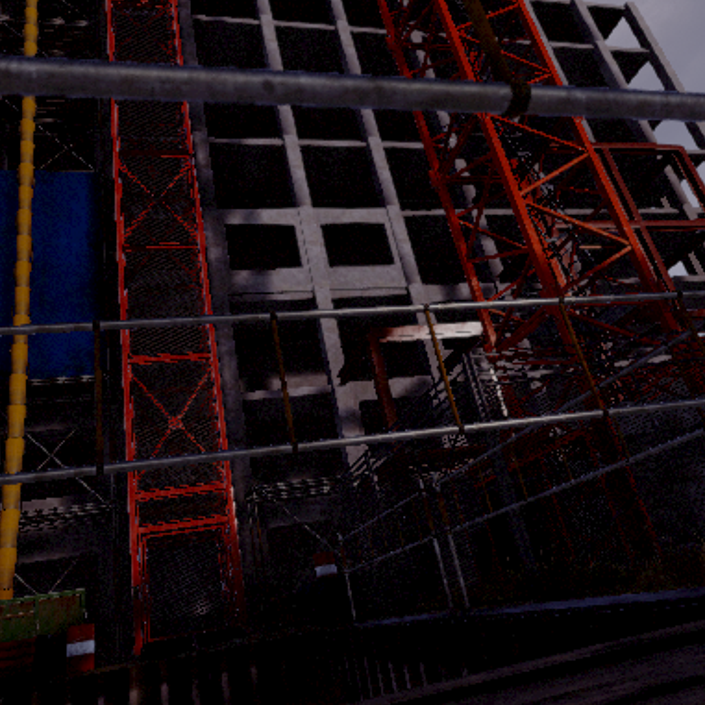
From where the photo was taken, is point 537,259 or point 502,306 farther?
point 537,259

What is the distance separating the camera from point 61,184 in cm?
2016

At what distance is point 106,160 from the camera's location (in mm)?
23203

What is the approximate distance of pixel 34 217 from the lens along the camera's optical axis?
1933 cm

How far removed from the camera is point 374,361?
18.0 metres

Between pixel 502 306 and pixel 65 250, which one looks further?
pixel 65 250

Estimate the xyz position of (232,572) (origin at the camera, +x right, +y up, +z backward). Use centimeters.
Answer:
(-318, -575, -1531)

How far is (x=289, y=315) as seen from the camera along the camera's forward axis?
7.16 feet

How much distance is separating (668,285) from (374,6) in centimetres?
2369

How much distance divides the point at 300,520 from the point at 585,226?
12407 mm

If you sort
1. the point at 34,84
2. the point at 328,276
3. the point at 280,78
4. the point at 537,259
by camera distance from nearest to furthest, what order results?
the point at 34,84 → the point at 280,78 → the point at 537,259 → the point at 328,276

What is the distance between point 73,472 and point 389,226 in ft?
81.5

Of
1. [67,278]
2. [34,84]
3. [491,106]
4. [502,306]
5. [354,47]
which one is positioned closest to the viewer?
[34,84]

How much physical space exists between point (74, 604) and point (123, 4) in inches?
891

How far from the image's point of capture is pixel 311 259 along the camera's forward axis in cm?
2376

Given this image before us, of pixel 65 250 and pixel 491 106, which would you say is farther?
pixel 65 250

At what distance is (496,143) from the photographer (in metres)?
12.9

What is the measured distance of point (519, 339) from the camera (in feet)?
41.4

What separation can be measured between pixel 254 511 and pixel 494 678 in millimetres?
18173

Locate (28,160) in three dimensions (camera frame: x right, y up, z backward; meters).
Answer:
(-11.24, 6.67, -19.67)

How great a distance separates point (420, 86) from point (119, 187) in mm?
21056

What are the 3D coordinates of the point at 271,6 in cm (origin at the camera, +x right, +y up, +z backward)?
(-468, 1953, -3305)

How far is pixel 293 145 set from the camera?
26167mm
